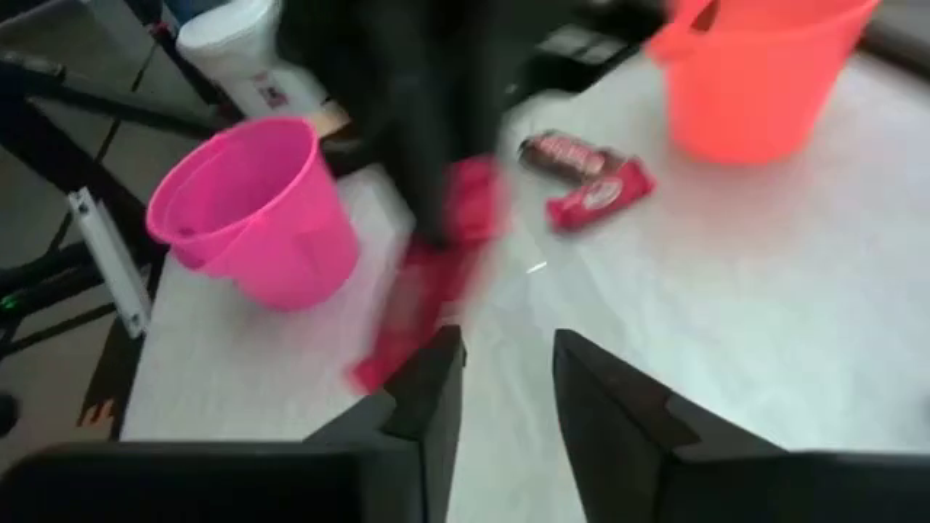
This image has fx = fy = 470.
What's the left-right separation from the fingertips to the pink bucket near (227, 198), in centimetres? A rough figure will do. 23 centimetres left
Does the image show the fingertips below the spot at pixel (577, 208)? yes
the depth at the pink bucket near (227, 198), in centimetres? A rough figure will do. 43 centimetres
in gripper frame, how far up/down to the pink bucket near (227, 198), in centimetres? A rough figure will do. 4 centimetres down
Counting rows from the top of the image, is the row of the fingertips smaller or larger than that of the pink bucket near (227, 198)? larger
